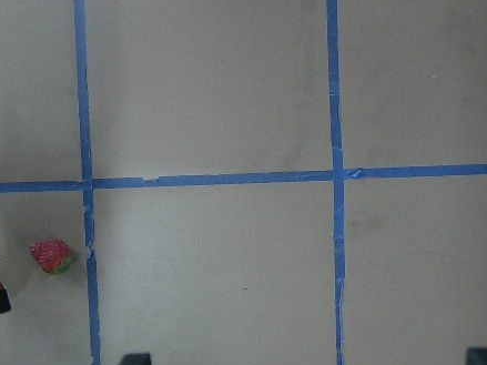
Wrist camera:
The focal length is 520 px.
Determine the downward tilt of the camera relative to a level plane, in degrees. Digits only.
84
